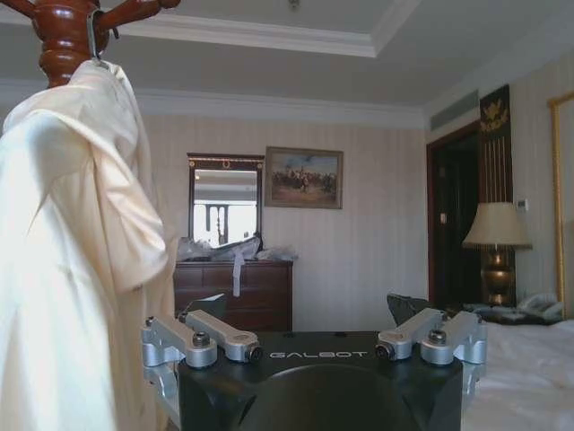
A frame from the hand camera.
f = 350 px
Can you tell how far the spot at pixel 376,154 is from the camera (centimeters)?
about 382.4 cm

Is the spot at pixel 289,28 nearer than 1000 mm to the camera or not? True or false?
false

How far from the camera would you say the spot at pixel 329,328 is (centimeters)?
about 357.5 cm

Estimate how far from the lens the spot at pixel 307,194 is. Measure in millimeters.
about 3663 mm

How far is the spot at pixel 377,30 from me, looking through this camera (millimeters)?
about 2634 mm

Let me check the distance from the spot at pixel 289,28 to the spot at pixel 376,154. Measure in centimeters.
about 169.1 cm

